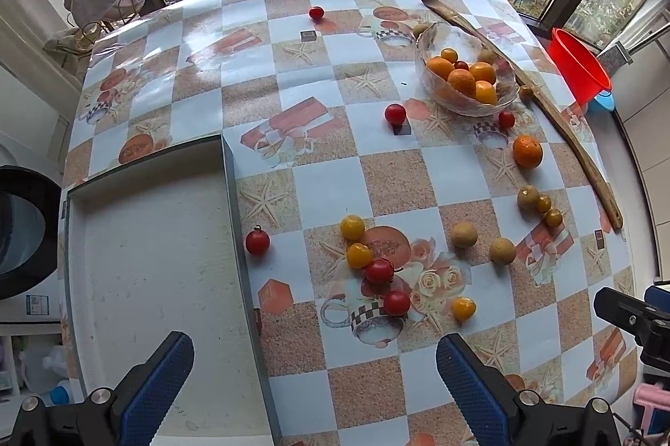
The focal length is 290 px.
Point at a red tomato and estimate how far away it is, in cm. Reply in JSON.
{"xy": [380, 269], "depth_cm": 23.9}
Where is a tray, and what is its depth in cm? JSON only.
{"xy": [153, 241], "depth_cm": 26.7}
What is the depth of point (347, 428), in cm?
23.4
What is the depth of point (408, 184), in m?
0.268
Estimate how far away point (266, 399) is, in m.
0.220
